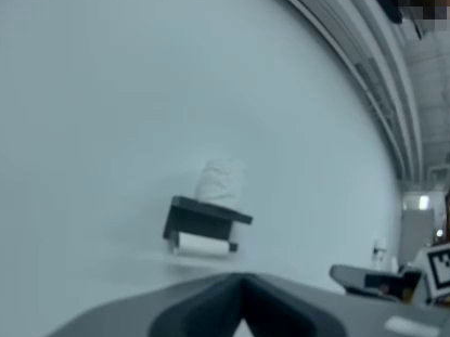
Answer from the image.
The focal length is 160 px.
The real-world width of the roll is close to 9.2 centimeters.
The depth of the roll is 32.8 centimeters.
